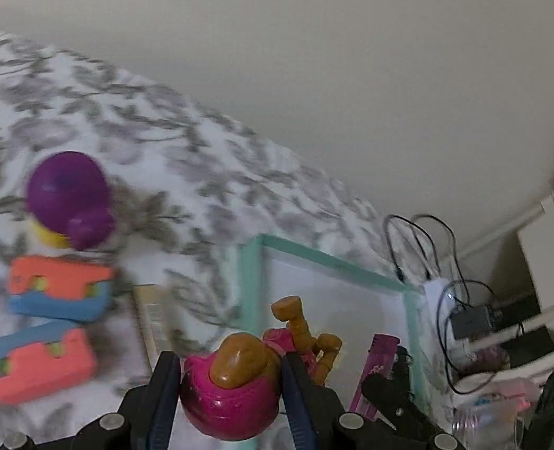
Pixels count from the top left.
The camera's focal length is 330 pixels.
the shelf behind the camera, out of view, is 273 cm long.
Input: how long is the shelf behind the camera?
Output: the shelf is 273 cm long.
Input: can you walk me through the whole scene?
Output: black gripper jaws at the bottom are around a pink and brown toy-like object, in front of a tray with a teal rim. to the left, a round purple and yellow thing and some orange and blue pieces sit on a grey and white patterned surface. there's a plain wall behind, and some dark cables and blurry equipment on the right.
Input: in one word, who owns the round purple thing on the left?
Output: unknown
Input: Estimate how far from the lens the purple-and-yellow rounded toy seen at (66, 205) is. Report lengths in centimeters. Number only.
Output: 16.6
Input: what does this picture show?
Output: it shows a black gripper around a pink and brown object by a teal-rimmed tray, with some colourful toy-like things on a patterned surface.
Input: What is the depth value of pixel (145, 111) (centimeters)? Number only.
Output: 32.5
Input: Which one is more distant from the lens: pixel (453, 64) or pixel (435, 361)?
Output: pixel (435, 361)
